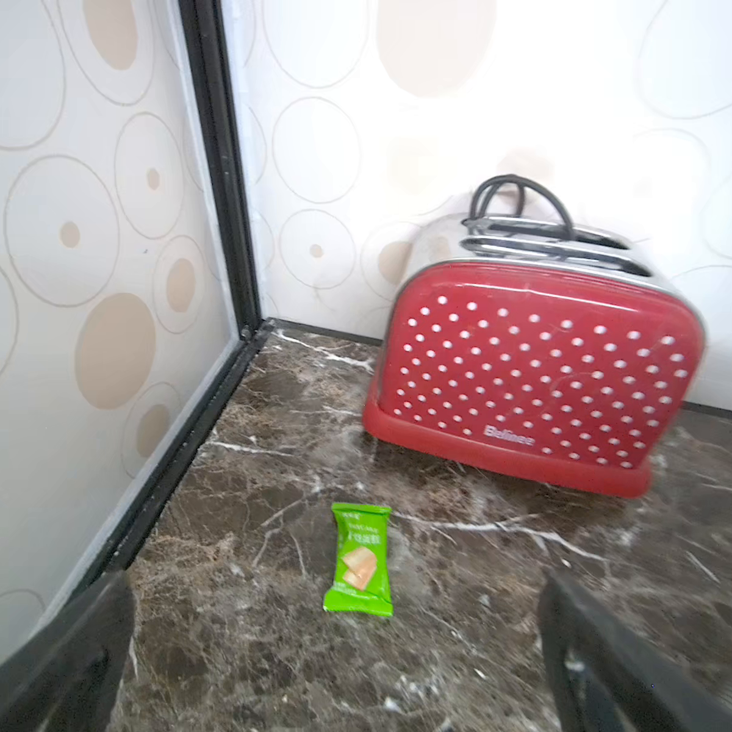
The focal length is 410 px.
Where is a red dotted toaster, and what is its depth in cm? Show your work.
Position in the image: (541, 349)
Endpoints: (398, 293), (690, 379)
Span in pixels = sqrt((690 - 398)^2 + (379 - 293)^2) = 304 px
Real span: about 23.5 cm
Distance from the camera = focal length * real span / span in pixels = 410 * 23.5 / 304 = 31.7 cm
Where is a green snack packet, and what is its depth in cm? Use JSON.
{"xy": [358, 593], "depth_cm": 32.5}
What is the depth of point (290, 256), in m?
0.551
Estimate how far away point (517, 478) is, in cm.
41.3
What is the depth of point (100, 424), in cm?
38.3
